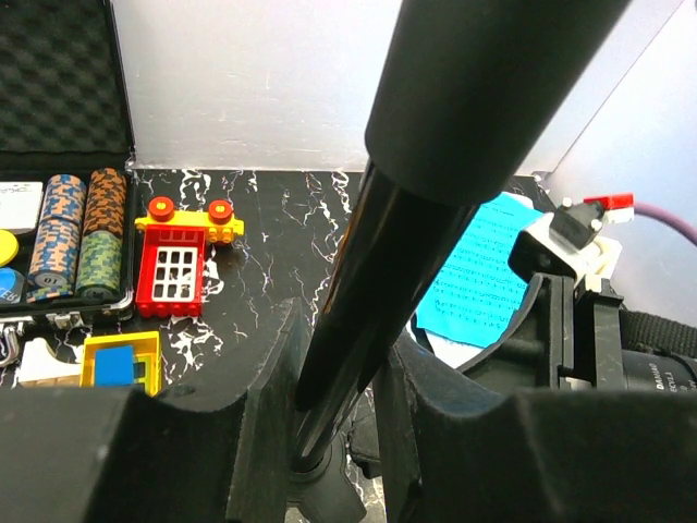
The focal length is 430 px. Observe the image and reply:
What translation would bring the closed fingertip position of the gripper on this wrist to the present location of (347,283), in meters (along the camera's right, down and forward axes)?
(0.003, -0.014, -0.061)

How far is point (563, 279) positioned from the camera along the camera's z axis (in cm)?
19.4

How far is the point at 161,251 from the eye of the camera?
497mm

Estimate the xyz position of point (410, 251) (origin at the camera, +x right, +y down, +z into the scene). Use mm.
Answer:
(12, -2, 76)

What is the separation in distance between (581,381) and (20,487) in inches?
7.52

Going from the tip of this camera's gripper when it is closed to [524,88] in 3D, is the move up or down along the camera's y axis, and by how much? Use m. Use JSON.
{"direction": "up", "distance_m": 0.040}

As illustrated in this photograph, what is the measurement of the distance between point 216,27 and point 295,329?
47.8cm

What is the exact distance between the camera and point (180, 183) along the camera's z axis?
586 mm

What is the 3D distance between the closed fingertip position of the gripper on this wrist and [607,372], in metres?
0.11

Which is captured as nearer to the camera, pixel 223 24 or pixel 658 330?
pixel 658 330

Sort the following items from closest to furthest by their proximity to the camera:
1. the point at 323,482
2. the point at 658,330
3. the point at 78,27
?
the point at 323,482, the point at 658,330, the point at 78,27

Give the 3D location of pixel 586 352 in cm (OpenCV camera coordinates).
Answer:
(10.3, 3.7, 17.8)

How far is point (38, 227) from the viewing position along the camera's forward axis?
470mm

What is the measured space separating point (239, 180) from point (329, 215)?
0.459 feet

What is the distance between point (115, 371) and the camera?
0.38m

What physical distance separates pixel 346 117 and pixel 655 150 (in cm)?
44.7

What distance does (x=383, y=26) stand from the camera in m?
0.52

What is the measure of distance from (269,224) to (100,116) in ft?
0.77

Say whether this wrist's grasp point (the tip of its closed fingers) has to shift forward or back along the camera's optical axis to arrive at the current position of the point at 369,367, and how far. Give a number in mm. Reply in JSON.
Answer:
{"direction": "back", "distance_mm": 59}

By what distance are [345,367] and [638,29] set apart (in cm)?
73.5

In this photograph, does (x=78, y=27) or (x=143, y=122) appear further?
(x=143, y=122)

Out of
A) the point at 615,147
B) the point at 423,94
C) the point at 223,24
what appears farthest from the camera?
the point at 615,147

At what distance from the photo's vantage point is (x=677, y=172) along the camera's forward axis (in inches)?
22.74

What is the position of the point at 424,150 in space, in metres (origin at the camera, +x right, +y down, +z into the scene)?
(0.012, -0.016, 0.061)

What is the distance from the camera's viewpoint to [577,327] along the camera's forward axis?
0.618 ft

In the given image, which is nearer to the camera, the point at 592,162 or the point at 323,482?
the point at 323,482

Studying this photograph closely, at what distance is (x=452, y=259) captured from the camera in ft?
1.96
